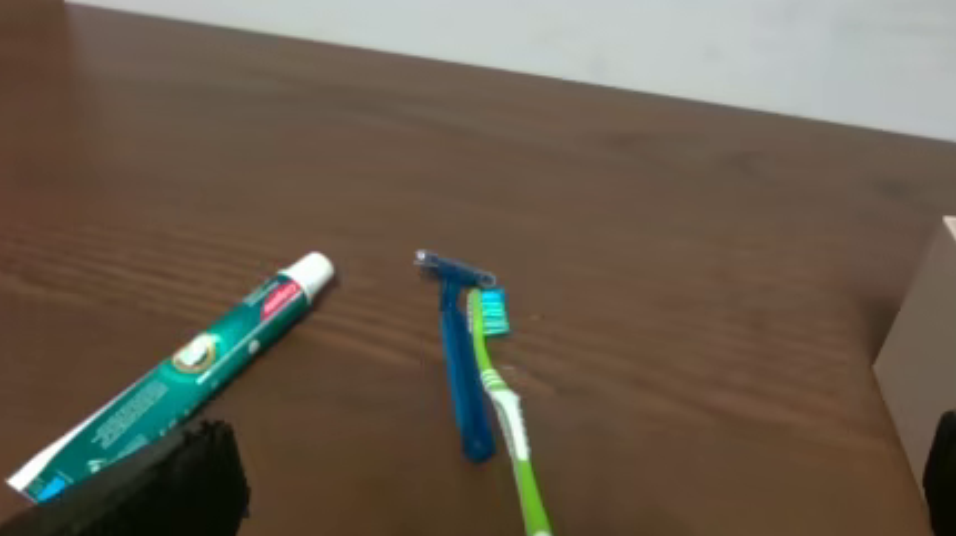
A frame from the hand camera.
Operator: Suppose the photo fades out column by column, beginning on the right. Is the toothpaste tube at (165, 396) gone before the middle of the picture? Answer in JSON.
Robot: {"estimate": "no"}
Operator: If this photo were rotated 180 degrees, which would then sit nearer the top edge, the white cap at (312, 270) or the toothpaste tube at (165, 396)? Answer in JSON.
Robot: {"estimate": "the toothpaste tube"}
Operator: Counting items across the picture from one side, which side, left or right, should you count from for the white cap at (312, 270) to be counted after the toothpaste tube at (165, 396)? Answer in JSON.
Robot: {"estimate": "left"}
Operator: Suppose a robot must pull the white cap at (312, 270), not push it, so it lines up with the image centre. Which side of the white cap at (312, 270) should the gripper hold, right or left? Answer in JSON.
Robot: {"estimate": "right"}
